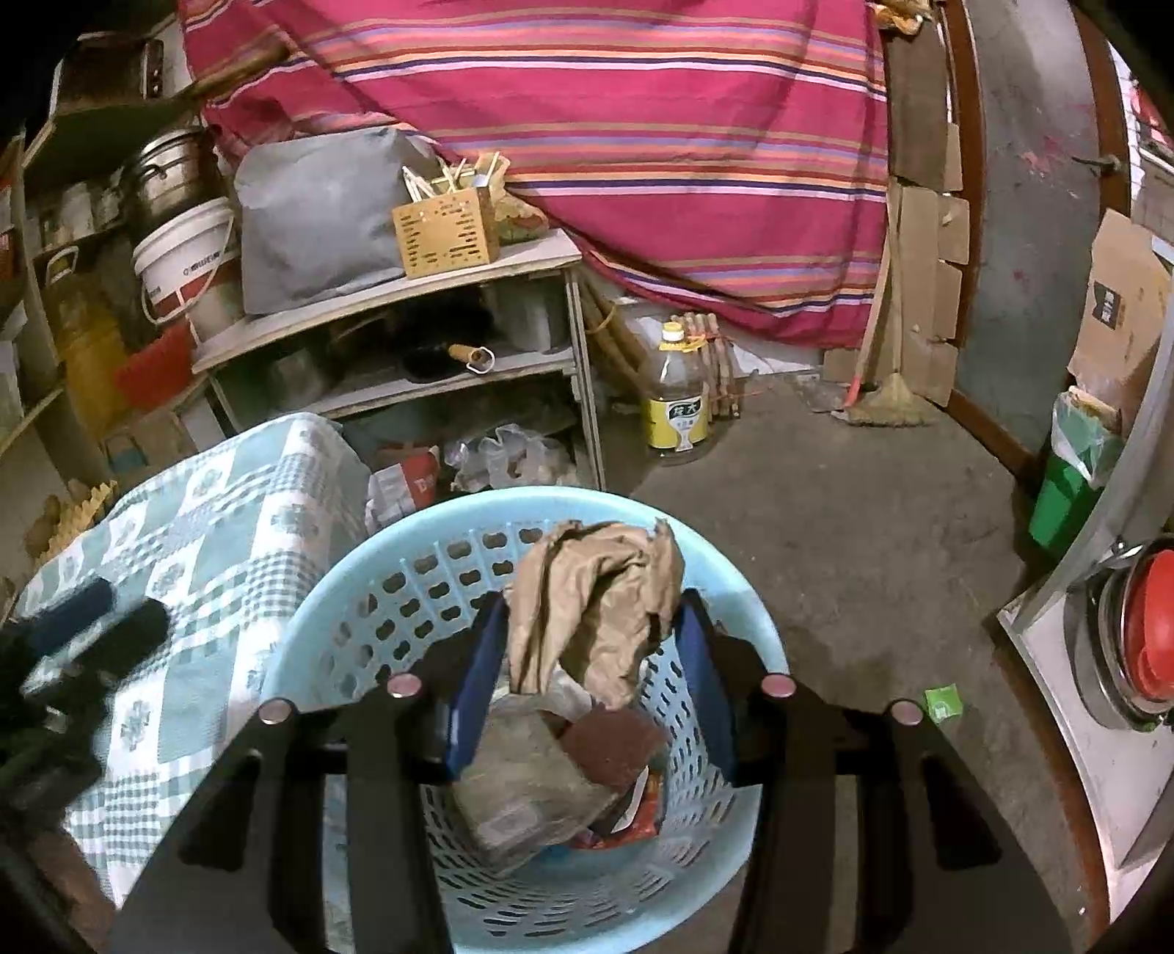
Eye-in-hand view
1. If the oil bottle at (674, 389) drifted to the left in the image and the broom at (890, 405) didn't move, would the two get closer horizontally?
no
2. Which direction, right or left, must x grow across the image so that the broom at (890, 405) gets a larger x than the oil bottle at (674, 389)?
right
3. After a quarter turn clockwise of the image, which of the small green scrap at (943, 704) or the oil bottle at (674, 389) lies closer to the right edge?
the oil bottle
